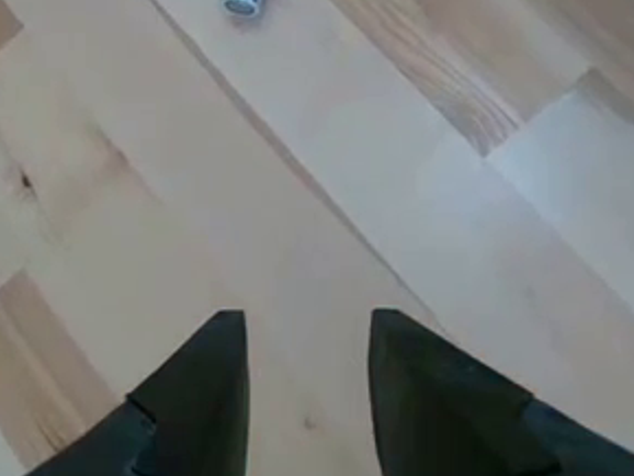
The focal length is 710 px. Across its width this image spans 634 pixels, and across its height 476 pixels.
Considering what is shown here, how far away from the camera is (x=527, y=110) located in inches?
8.91

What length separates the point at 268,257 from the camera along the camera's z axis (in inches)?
8.95

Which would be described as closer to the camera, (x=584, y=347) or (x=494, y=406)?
(x=494, y=406)

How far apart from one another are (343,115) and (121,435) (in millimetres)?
179

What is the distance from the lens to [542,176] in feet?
0.729

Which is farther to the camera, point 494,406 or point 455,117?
point 455,117

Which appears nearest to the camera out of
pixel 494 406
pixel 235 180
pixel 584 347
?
pixel 494 406

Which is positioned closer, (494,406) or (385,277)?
(494,406)

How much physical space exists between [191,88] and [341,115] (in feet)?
0.172

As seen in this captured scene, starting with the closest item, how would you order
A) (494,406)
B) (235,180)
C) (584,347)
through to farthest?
(494,406)
(584,347)
(235,180)

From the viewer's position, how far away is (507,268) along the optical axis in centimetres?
21.9

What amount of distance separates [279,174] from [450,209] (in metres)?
0.055

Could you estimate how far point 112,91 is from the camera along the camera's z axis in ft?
0.800

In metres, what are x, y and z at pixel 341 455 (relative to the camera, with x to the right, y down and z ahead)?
(0.007, 0.065, 0.214)

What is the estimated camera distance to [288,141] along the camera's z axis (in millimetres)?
233

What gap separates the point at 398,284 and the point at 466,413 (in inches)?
5.84

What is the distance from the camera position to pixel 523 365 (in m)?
0.213

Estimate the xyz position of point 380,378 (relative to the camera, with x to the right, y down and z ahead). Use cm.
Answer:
(0.8, 1.9, 9.8)

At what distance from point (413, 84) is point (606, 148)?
6.0 cm

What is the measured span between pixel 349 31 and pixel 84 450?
19.8 cm

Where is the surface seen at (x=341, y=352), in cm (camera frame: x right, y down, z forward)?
(0.7, 3.5, 22.0)

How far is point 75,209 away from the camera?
0.780 ft

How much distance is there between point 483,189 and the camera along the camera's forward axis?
0.224 m
